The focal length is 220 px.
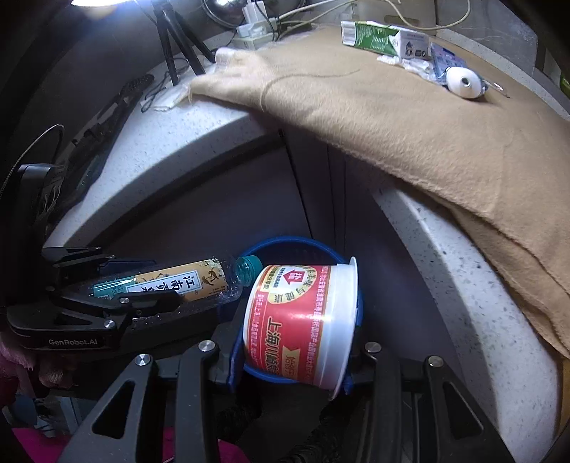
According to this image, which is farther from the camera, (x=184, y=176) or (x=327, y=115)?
(x=184, y=176)

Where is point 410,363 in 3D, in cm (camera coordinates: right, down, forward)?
(5.1, 4.8, 7.1)

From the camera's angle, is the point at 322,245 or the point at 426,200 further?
the point at 322,245

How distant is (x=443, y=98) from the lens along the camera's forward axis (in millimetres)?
114

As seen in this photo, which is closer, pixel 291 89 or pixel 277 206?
pixel 291 89

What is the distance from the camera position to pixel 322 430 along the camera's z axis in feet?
1.590

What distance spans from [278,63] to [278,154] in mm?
115

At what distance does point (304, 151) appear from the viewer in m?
0.257

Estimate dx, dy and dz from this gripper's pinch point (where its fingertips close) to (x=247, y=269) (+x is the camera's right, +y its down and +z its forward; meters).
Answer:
(-0.043, -0.013, 0.097)

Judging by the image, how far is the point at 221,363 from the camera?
72 millimetres

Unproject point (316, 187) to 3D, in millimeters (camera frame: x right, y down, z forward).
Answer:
(46, -92, 327)

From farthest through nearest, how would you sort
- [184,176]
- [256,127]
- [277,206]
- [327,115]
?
[277,206] → [184,176] → [256,127] → [327,115]

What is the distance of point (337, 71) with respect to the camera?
0.159 metres

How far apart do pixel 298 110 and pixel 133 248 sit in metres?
0.303

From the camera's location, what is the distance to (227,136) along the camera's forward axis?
0.602 feet

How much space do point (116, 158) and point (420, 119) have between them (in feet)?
1.147

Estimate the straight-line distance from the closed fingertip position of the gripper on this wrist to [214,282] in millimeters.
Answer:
86

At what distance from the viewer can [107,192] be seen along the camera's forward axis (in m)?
0.186

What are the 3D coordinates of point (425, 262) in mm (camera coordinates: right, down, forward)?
(77, 9, 105)

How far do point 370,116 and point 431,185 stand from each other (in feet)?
0.171

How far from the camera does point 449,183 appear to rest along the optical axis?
7.7 cm

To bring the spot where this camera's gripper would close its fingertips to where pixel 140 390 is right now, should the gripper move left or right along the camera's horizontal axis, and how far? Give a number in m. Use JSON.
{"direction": "left", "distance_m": 0.049}

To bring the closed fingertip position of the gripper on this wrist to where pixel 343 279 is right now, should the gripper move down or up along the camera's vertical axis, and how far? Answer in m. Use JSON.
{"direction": "up", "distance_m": 0.023}

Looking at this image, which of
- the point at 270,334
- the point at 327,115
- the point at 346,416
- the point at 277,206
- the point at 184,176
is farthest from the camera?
the point at 346,416

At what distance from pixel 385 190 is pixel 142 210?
10.72 inches

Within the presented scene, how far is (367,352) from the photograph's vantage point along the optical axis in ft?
0.243

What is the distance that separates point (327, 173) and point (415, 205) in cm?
22.5
